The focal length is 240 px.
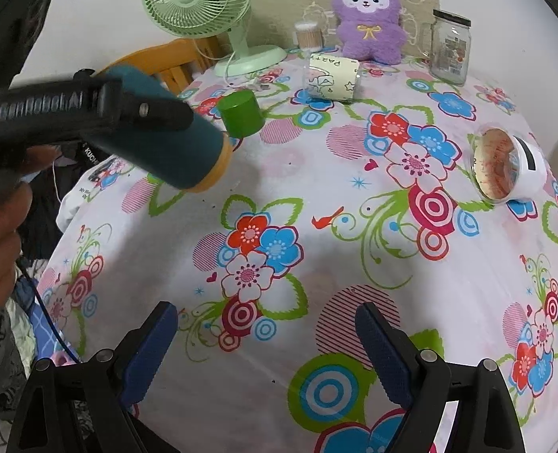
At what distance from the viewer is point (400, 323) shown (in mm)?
142

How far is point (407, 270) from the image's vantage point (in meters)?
0.16

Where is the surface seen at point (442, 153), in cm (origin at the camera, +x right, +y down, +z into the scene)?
(18.0, -8.3, 21.6)

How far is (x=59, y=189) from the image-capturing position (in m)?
0.68

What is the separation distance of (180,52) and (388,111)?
60.7cm

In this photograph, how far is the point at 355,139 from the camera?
248 mm

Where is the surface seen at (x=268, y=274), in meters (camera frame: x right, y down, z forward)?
(-0.008, 0.036, 0.183)

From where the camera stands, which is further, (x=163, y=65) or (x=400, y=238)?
(x=163, y=65)

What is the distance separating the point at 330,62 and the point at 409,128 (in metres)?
0.13

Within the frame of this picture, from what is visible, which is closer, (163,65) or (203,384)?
(203,384)

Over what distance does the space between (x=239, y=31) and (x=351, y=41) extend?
0.771 feet

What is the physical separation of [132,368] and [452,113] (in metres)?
0.41

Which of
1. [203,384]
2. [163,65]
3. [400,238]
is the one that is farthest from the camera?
[163,65]

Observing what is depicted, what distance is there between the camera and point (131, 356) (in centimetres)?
6.4

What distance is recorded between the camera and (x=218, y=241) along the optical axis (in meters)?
0.21

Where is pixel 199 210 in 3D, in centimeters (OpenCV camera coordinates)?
(-7.9, -1.7, 23.5)

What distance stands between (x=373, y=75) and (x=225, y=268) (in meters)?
0.39

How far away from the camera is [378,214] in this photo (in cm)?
19.1

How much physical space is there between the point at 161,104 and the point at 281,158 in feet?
0.54

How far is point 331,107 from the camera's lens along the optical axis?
0.29m

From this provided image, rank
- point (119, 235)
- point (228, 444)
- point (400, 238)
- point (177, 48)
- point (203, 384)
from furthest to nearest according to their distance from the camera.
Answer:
point (177, 48) → point (119, 235) → point (400, 238) → point (203, 384) → point (228, 444)

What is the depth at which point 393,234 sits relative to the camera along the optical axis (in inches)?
7.06

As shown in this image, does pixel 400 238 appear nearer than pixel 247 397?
No
